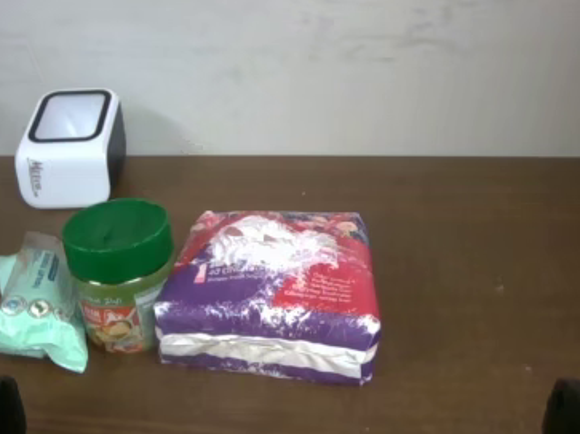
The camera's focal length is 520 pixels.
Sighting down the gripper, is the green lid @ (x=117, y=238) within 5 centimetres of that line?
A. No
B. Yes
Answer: A. No
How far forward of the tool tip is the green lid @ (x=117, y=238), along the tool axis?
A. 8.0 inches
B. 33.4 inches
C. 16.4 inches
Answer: A. 8.0 inches
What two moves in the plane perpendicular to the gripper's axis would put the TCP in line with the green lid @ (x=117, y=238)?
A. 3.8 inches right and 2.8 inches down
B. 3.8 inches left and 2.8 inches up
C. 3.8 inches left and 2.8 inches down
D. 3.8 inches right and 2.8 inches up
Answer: C. 3.8 inches left and 2.8 inches down
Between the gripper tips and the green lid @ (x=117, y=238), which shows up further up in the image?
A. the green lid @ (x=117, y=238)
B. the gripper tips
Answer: A. the green lid @ (x=117, y=238)
